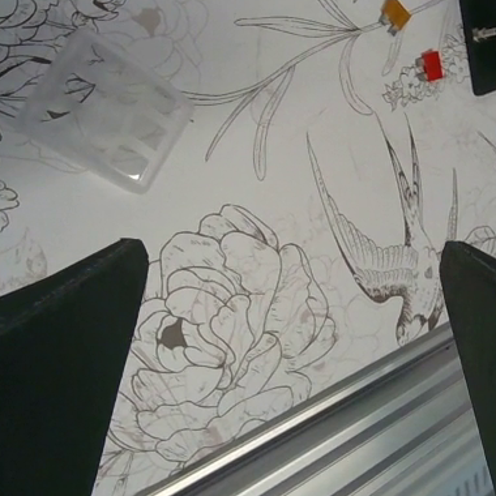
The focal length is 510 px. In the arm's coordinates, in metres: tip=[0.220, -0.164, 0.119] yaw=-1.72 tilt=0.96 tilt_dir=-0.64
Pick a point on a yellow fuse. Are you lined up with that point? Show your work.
Yellow fuse: pixel (396, 16)
Where the gripper would land if it went straight down: (150, 211)
Error right in the picture ≈ 0.158 m
Error up in the picture ≈ 0.114 m
Picture right, in the arm's axes = (cos(yaw), sin(yaw)) = (cos(-1.72), sin(-1.72)) = (-0.149, -0.989)
Picture up, in the arm's axes = (-sin(yaw), cos(yaw)) = (0.989, -0.149)
Move = error right * picture right + error up * picture up = 0.158 * (-0.149, -0.989) + 0.114 * (0.989, -0.149) = (0.089, -0.173) m
New position = tip + move = (0.220, -0.164) + (0.089, -0.173) = (0.309, -0.337) m
Length of the move = sqrt(0.089^2 + (-0.173)^2) = 0.195 m
Lined up (within 0.02 m)? 0.195 >= 0.02, so no
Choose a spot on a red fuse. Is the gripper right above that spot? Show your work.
Red fuse: pixel (428, 65)
Where the gripper would land if it went straight down: (150, 211)
Error right in the picture ≈ 0.188 m
Error up in the picture ≈ 0.085 m
Picture right, in the arm's axes = (cos(yaw), sin(yaw)) = (cos(-1.72), sin(-1.72)) = (-0.149, -0.989)
Picture up, in the arm's axes = (-sin(yaw), cos(yaw)) = (0.989, -0.149)
Move = error right * picture right + error up * picture up = 0.188 * (-0.149, -0.989) + 0.085 * (0.989, -0.149) = (0.056, -0.199) m
New position = tip + move = (0.220, -0.164) + (0.056, -0.199) = (0.276, -0.363) m
Length of the move = sqrt(0.056^2 + (-0.199)^2) = 0.207 m
Lined up (within 0.02 m)? 0.207 >= 0.02, so no
